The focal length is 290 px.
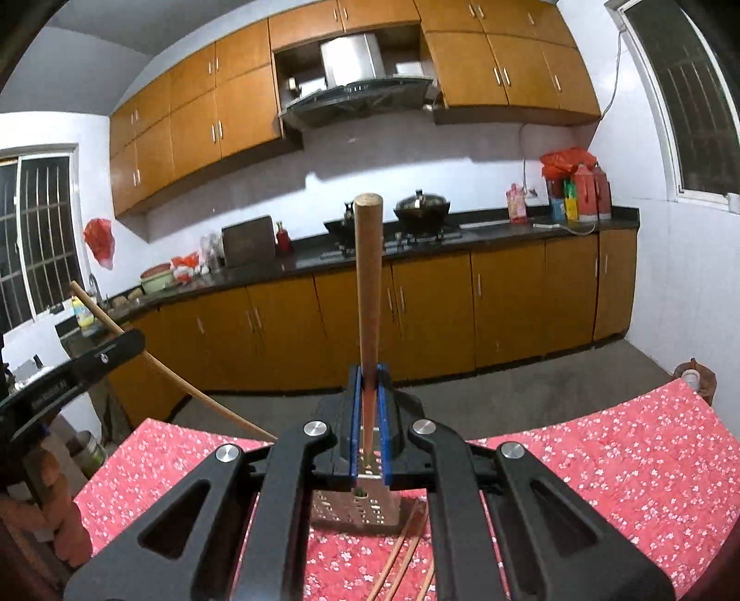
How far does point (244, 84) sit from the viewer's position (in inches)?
48.35

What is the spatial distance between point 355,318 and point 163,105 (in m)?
2.04

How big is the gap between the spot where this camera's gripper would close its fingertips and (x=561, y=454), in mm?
376

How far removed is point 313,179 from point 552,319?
1.71 meters

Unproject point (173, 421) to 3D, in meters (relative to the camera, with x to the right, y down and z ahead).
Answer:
(-1.302, 0.806, 1.437)

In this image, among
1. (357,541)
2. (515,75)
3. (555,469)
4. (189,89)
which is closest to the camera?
(357,541)

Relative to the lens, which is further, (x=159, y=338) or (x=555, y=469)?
(x=159, y=338)

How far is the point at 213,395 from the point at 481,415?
1.70 meters

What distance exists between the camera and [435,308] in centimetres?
137.0

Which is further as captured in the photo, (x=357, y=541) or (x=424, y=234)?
(x=424, y=234)

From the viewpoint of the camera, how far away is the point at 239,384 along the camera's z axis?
1.64 m

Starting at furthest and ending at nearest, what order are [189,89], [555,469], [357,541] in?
[189,89]
[555,469]
[357,541]

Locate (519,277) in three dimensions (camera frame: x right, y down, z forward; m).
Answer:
(0.746, -0.114, 1.284)

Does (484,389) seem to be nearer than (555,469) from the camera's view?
No

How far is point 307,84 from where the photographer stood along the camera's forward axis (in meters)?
1.52

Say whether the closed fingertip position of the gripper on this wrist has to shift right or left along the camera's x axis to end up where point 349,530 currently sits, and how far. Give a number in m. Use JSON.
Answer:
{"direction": "left", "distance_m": 0.025}

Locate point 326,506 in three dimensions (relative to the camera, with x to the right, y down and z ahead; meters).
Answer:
(-0.047, 0.225, 0.250)

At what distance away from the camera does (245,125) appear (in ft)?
4.34

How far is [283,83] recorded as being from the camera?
4.412ft

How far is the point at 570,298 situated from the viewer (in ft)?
4.22

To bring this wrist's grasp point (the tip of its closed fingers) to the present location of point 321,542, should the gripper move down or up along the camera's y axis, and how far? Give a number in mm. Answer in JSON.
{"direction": "down", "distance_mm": 262}

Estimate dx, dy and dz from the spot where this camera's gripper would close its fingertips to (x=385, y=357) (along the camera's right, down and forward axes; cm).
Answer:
(8.3, 26.4, 135.0)

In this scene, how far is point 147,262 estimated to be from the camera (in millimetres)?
1994

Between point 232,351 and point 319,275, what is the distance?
742 millimetres

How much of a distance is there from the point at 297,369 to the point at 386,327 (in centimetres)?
57.3

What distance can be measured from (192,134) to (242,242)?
869mm

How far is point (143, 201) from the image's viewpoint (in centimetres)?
155.5
